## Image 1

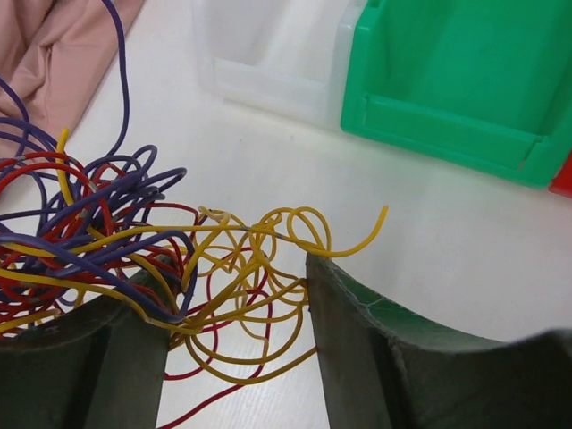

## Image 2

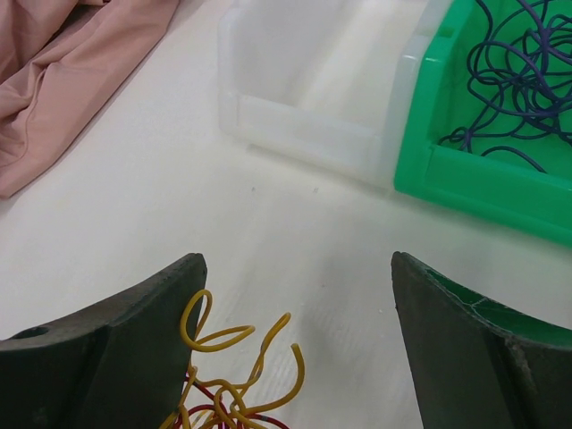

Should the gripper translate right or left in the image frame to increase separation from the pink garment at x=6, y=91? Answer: Right
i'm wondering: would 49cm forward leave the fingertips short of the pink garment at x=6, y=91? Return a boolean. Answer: False
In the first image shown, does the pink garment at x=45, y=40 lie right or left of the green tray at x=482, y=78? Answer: Left
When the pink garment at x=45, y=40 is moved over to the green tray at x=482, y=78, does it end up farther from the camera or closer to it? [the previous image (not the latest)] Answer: Closer
